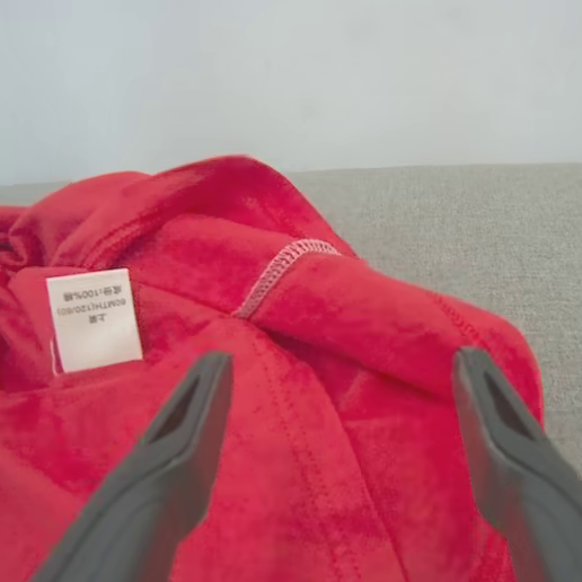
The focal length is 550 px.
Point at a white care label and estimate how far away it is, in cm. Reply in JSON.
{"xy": [93, 305], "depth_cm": 18.6}
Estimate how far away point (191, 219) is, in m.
0.206
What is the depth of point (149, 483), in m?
0.078
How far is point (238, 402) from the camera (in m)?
0.182
